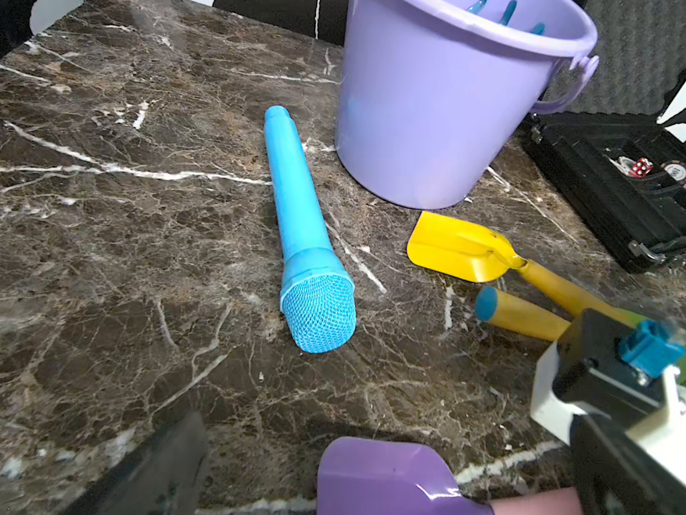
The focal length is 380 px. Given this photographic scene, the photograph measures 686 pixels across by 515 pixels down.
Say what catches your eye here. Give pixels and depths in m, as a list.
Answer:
- yellow spade (457,247): 0.314 m

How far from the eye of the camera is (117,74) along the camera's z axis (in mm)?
386

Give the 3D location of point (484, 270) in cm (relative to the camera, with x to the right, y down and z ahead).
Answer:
(11.7, 0.9, 30.2)

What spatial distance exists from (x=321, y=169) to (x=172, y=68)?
0.650 ft

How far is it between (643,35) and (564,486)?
51.7 centimetres

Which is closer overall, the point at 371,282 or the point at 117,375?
the point at 117,375

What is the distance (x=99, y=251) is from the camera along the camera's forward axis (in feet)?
0.90

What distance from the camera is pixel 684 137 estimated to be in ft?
2.01

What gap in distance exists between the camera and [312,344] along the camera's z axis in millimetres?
241

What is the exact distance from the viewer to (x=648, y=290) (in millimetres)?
367

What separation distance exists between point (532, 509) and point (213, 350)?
0.20 m

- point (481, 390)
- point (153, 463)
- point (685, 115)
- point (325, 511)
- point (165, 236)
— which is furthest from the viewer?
point (685, 115)

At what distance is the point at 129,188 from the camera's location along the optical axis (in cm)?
30.9

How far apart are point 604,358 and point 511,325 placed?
13.0 cm

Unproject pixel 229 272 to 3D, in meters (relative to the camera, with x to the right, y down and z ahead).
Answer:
(-0.079, 0.008, 0.285)

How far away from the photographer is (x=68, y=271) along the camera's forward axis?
0.864 ft

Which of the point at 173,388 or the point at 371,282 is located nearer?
the point at 173,388

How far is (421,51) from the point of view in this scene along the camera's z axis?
0.781 feet
